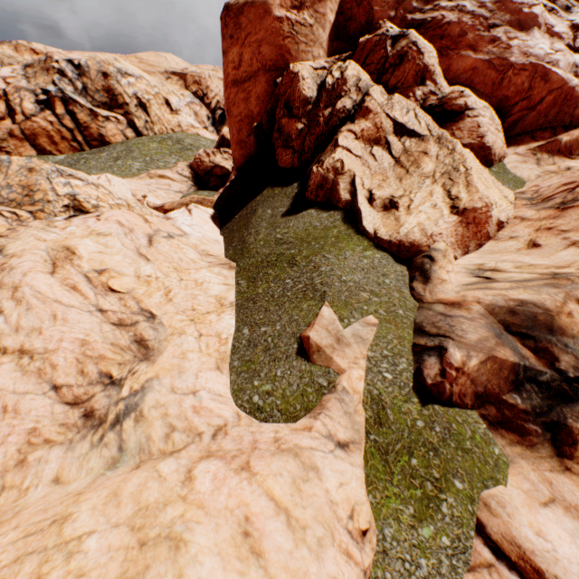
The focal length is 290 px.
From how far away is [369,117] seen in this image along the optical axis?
21.1ft

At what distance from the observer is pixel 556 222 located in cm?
487

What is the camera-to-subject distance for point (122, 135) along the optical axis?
50.6m

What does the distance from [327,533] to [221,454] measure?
1.05 m

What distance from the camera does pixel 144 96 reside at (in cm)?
5344

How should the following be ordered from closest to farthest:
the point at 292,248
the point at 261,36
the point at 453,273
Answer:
the point at 453,273 → the point at 292,248 → the point at 261,36

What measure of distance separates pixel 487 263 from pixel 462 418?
2757mm

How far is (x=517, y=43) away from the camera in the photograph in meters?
7.58

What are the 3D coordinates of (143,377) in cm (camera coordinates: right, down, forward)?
(-164, 99, 325)

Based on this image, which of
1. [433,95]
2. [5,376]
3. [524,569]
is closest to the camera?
[524,569]

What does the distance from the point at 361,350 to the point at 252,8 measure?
1040cm

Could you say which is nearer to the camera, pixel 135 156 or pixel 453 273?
pixel 453 273

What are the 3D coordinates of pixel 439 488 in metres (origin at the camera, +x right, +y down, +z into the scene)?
(1.35, 1.80, 2.61)

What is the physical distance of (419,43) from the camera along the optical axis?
7.52 metres

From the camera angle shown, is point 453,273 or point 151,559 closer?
point 151,559

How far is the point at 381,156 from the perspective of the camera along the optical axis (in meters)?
6.46

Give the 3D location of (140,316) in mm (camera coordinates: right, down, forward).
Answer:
(-1951, 350, 3795)

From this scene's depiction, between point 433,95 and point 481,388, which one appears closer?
point 481,388

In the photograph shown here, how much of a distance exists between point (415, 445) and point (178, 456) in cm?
220

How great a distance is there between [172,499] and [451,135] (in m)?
8.66

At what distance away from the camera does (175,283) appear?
179 inches

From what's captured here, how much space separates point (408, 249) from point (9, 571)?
507 centimetres

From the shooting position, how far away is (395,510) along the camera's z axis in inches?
99.4
